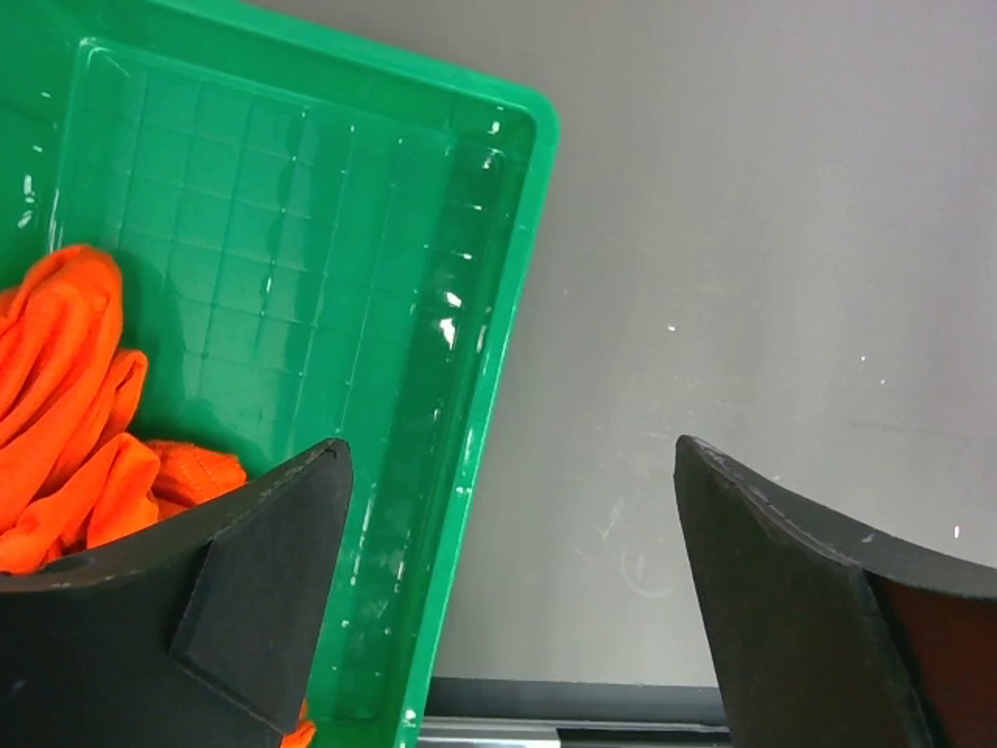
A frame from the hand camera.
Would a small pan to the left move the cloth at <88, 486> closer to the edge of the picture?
No.
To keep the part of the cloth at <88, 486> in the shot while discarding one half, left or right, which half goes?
Right.
